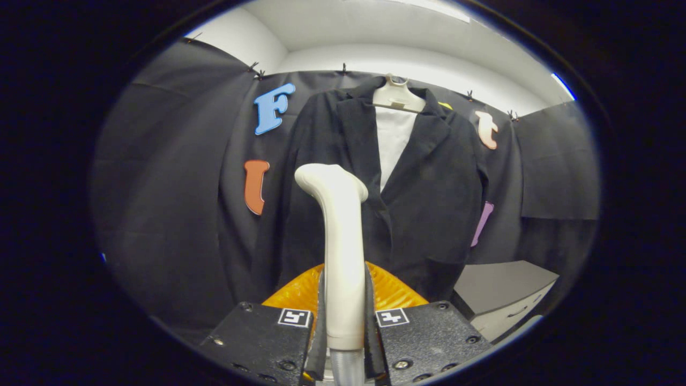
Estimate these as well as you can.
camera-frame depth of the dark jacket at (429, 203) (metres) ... 0.258
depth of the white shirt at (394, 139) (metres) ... 0.270
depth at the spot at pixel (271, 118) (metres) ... 0.692
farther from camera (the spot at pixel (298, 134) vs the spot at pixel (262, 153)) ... spot at pixel (262, 153)
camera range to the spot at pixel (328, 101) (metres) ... 0.280
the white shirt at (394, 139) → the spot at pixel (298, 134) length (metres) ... 0.164
